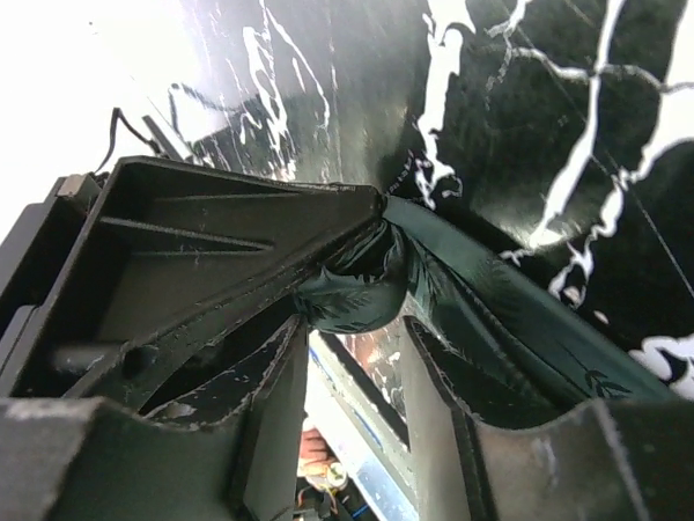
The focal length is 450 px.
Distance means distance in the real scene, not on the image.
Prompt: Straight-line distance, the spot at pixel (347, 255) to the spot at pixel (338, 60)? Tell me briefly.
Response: Just about 5.6 cm.

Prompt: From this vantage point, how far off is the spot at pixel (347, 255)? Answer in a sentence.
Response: The depth is 13.8 cm.

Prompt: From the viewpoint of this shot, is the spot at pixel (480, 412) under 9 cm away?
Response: Yep.

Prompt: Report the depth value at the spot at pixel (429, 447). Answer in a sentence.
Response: The spot at pixel (429, 447) sits about 8.9 cm away.

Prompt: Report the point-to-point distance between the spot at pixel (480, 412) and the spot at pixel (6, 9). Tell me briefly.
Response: Roughly 74.9 cm in a straight line.

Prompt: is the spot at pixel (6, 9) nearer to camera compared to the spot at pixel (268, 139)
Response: Nope.

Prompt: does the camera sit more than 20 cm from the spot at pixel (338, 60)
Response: Nope.

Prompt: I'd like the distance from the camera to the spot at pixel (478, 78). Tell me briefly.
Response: 8.7 cm from the camera.

